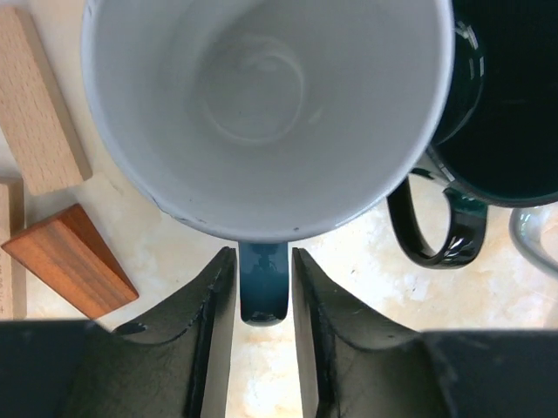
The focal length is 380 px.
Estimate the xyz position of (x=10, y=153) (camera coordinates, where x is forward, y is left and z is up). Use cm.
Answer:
(17.0, 12.6, 2.6)

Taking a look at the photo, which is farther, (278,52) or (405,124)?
(278,52)

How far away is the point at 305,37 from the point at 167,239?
121 mm

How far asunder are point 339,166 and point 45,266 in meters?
0.14

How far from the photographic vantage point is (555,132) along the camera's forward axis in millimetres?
149

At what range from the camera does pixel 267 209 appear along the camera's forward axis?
106 millimetres

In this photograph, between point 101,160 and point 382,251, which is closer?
point 101,160

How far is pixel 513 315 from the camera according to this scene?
0.25m

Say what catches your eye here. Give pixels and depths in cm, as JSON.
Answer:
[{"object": "dark teal handle", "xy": [264, 287], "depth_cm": 11.6}, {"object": "dark green mug", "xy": [533, 87], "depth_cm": 16.7}]

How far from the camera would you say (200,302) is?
0.291 ft

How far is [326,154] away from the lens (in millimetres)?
118

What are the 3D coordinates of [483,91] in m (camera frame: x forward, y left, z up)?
(0.196, -0.105, 0.060)

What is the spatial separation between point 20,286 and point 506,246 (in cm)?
27.4

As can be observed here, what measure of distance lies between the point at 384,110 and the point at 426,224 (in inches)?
5.25

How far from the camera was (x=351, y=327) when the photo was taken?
74 millimetres

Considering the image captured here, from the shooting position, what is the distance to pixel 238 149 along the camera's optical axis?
0.13 metres

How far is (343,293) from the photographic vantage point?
3.87 inches
